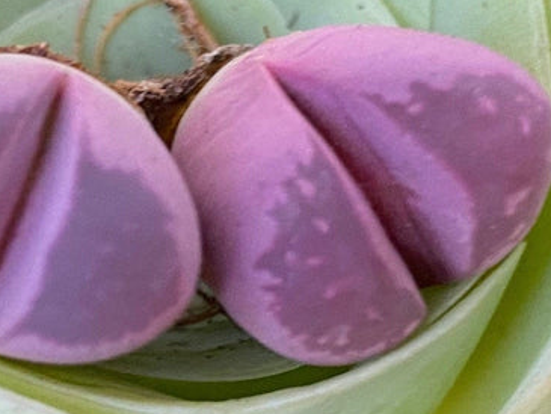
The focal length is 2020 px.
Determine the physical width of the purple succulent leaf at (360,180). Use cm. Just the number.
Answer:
2.0
